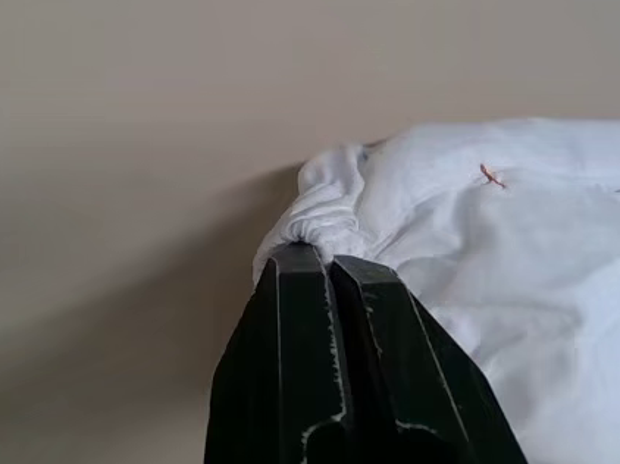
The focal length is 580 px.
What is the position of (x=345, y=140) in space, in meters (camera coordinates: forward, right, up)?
(0.137, 0.008, 0.022)

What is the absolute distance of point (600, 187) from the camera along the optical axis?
15.5 centimetres

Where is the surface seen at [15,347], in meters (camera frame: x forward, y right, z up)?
(0.115, -0.060, -0.023)

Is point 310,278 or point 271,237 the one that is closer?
point 310,278

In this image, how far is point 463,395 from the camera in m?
0.065

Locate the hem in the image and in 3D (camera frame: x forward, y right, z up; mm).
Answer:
[315,209], at (115, 1, 5)

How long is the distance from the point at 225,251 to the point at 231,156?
22 millimetres

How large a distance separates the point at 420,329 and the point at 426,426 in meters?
0.014

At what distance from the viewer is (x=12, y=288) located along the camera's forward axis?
0.113m

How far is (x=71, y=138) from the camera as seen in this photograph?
0.113 meters

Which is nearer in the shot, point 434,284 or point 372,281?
point 372,281

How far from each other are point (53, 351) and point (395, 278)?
7.7 cm

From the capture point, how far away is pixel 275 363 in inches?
2.55

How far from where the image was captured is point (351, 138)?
0.137 metres

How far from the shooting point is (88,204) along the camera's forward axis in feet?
0.381

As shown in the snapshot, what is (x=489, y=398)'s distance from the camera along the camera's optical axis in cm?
6.7

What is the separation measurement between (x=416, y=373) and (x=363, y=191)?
0.064 meters

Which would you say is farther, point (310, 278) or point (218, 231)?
point (218, 231)
